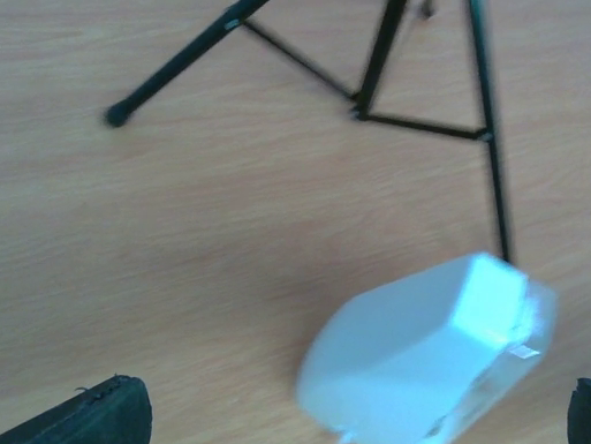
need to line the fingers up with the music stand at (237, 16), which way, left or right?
left
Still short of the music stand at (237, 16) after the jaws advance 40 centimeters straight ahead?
no
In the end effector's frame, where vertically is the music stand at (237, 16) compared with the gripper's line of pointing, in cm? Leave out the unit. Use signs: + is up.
7.8
